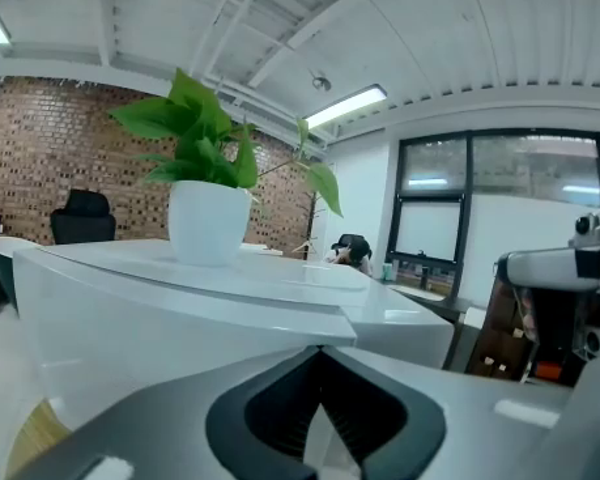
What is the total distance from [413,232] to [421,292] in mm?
1330

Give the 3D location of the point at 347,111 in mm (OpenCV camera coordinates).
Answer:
(493, -1451, 1979)

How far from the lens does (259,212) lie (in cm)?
291.2

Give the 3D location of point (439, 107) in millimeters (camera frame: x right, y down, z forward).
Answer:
(1589, -1608, 1760)

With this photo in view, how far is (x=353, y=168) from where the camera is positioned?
2861 millimetres

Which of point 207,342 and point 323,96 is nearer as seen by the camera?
point 207,342

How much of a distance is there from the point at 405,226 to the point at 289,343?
2.76 m

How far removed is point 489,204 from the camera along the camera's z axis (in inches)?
64.29

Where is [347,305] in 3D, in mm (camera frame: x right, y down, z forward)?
(36, 52, 147)

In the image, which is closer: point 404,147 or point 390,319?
point 390,319

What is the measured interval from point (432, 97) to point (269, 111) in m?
2.07

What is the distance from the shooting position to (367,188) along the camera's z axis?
2.62 m

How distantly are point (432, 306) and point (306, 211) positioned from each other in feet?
8.75

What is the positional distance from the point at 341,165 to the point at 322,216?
892 millimetres

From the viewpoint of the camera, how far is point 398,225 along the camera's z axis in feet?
8.30

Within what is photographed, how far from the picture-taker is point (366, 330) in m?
0.12

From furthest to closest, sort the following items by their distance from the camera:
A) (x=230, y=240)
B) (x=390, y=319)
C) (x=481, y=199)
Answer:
(x=481, y=199) > (x=230, y=240) > (x=390, y=319)

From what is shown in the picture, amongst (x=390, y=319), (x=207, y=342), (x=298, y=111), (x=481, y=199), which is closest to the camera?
(x=207, y=342)

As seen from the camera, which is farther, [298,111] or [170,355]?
[298,111]

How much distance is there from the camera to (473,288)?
5.524ft

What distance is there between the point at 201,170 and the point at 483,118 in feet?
9.47

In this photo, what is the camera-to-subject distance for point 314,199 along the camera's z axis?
3379mm

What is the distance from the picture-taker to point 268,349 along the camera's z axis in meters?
0.11
